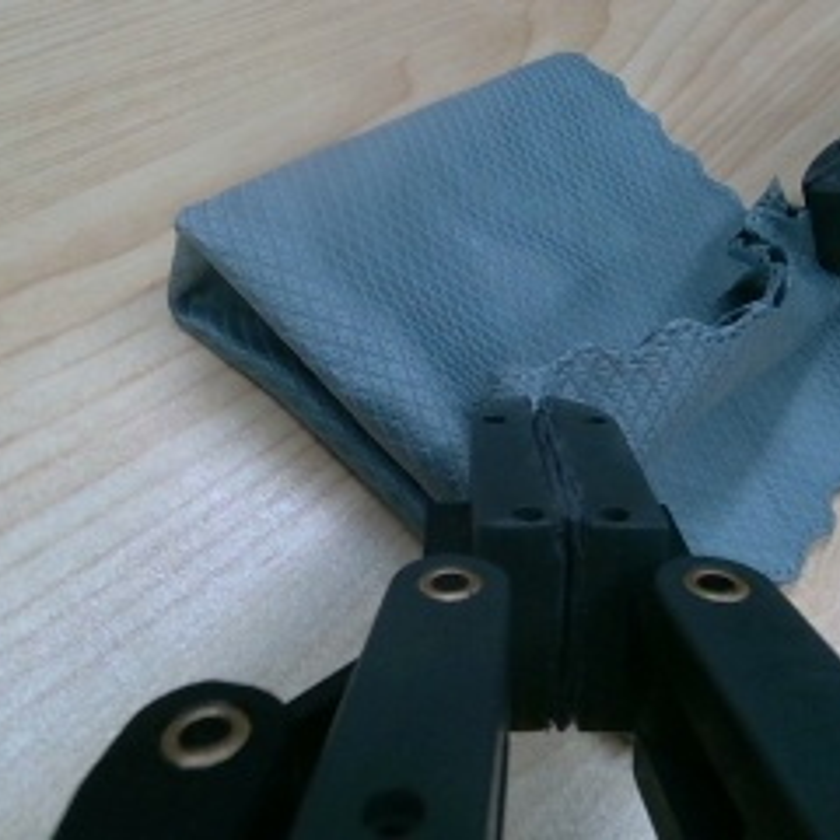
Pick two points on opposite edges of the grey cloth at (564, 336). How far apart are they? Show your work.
Physical span ≈ 11.2 cm
Edge pixels: (306, 157), (832, 523)
Apparent span = √((832 − 306)² + (523 − 157)²) = 641 px
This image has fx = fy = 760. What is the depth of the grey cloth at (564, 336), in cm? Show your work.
Distance = focal length × physical span ÷ apparent span = 760 × 11.2 ÷ 641 = 13.3 cm
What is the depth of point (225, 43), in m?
0.192
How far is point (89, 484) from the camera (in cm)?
11.9
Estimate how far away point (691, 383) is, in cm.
11.8
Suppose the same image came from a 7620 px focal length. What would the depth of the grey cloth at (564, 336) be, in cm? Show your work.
Distance = focal length × physical span ÷ apparent span = 7620 × 11.2 ÷ 641 = 133.1 cm
